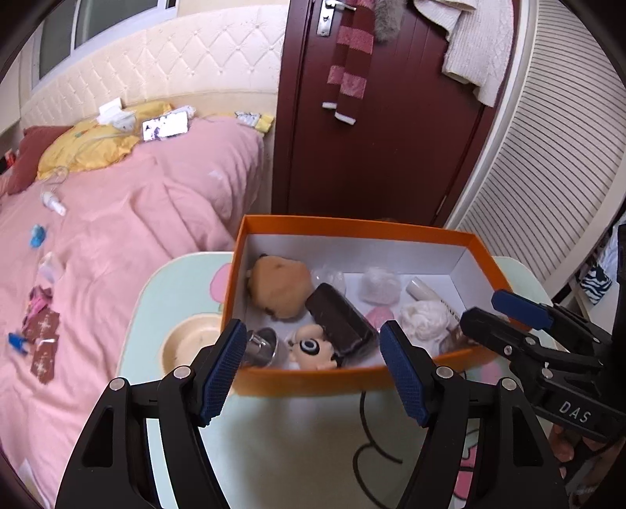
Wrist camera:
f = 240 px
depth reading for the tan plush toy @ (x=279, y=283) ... 18.8 centimeters
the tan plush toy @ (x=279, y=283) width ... 5.1 centimeters
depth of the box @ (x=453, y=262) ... 24.7 centimeters
